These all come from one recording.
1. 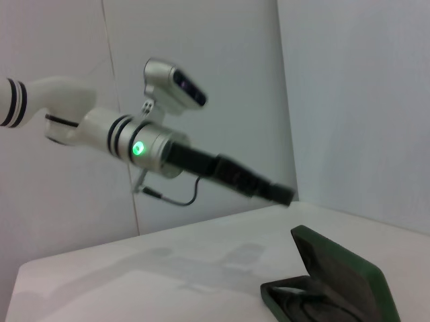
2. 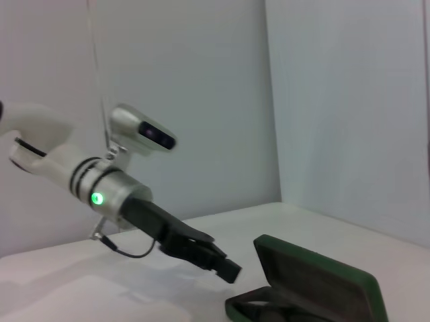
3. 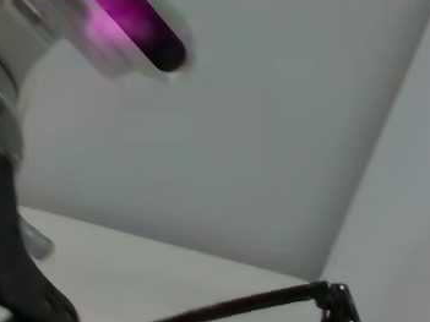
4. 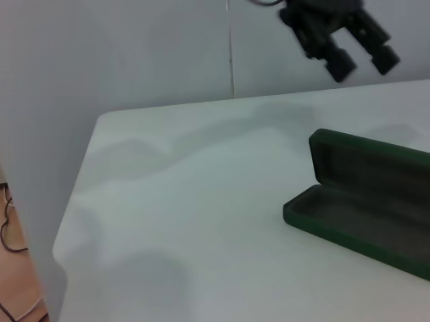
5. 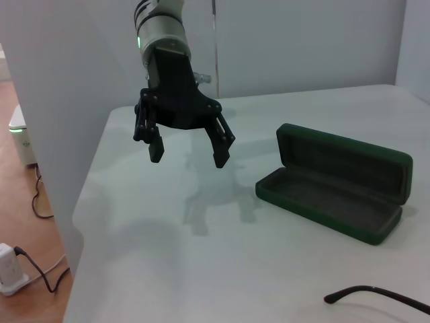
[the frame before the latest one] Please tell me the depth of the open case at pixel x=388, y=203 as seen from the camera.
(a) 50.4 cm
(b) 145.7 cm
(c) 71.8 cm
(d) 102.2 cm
a
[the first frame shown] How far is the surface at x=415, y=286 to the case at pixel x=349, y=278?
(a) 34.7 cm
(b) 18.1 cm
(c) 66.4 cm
b
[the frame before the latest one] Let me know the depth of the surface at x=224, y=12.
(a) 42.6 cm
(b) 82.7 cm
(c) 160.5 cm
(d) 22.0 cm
b
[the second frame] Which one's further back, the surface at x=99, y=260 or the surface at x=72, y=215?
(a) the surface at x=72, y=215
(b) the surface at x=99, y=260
a
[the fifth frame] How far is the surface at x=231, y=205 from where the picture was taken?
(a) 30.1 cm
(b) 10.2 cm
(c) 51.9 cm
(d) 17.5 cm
c
